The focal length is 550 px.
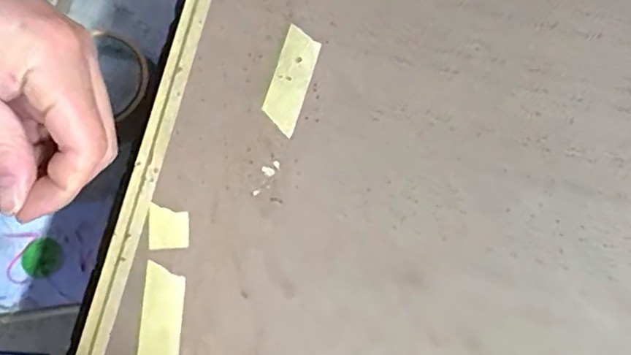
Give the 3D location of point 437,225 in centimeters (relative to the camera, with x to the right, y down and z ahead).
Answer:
(6.3, 2.5, 28.4)

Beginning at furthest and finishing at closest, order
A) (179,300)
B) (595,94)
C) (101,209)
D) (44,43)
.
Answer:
(101,209) → (595,94) → (179,300) → (44,43)

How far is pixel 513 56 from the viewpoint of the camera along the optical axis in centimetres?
30.6

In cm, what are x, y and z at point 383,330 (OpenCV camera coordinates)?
(3.4, 7.6, 27.2)

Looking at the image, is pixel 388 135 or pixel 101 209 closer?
pixel 388 135

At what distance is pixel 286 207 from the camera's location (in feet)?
0.934

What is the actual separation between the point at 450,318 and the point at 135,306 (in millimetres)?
157

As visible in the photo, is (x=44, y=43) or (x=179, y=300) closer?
(x=44, y=43)

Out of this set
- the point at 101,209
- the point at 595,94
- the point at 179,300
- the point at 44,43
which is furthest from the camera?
the point at 101,209

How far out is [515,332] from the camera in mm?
272

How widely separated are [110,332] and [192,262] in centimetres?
5.2

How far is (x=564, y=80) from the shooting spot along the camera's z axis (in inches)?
11.89

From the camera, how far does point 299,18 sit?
0.307m

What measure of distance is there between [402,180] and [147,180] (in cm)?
13.4

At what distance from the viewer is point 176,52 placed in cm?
30.2

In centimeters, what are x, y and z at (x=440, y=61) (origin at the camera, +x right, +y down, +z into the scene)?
(7.0, -6.5, 30.8)

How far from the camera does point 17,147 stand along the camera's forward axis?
0.242 metres

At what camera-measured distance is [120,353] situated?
269 mm

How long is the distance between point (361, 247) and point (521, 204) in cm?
8.7

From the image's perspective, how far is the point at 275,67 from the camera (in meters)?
0.299

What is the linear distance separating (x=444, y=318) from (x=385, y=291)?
3.2 cm

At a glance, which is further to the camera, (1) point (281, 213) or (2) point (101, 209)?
(2) point (101, 209)

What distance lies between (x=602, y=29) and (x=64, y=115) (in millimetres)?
285
